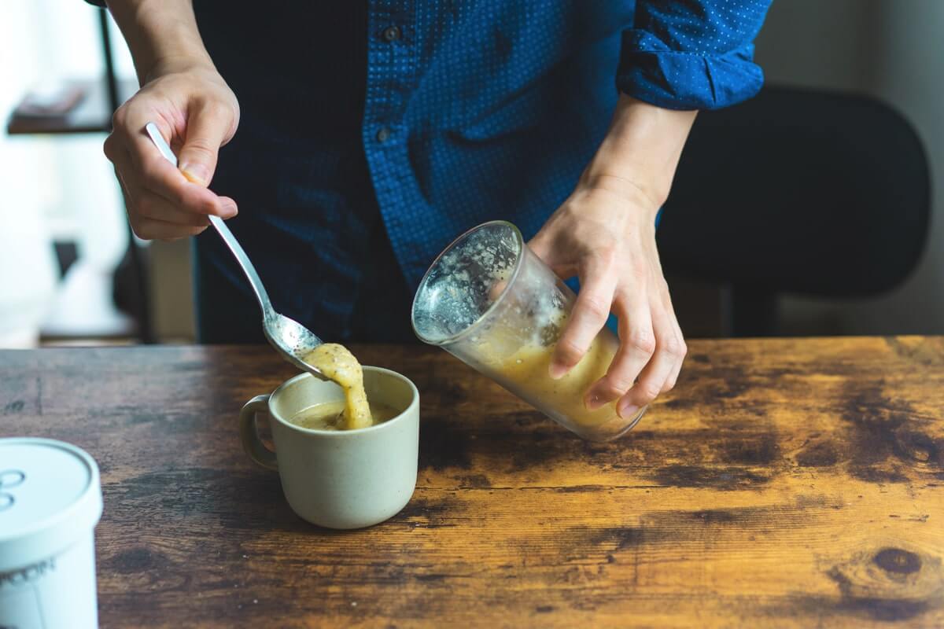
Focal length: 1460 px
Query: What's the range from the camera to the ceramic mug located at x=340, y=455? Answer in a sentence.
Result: The camera sees the ceramic mug located at x=340, y=455 at a depth of 83.2 cm.
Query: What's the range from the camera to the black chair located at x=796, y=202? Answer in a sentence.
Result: The camera sees the black chair located at x=796, y=202 at a depth of 165.2 cm.
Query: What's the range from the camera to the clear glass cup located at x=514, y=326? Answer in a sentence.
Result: The camera sees the clear glass cup located at x=514, y=326 at a depth of 84.8 cm.
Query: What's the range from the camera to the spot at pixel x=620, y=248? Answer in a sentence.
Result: The camera sees the spot at pixel x=620, y=248 at a depth of 91.0 cm.
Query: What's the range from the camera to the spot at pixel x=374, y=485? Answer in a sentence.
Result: The camera sees the spot at pixel x=374, y=485 at a depth of 84.7 cm.
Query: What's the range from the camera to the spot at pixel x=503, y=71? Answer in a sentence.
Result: The camera sees the spot at pixel x=503, y=71 at a depth of 106.0 cm.
